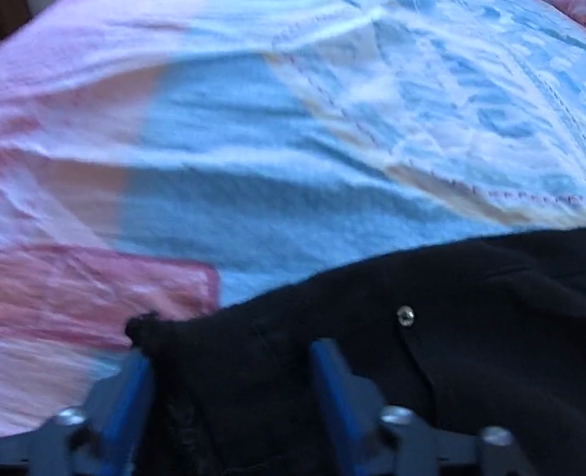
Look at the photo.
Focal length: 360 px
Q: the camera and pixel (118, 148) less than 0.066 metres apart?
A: no
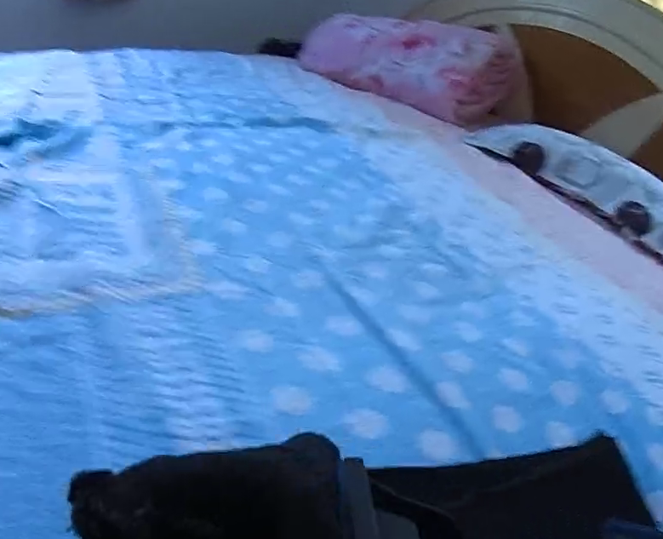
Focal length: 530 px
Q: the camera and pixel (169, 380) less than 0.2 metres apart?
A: no
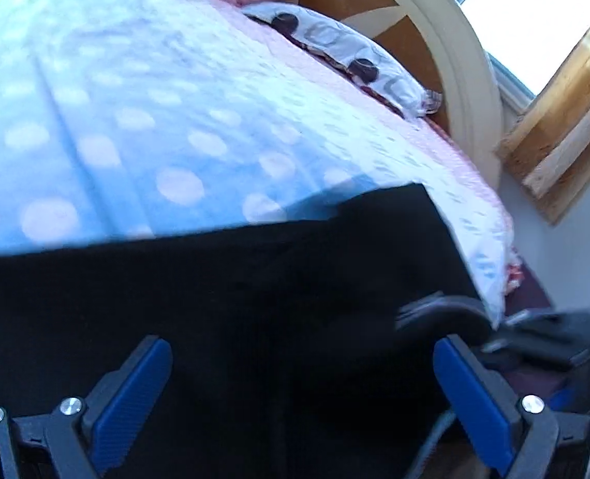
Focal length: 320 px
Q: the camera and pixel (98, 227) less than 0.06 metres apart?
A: no
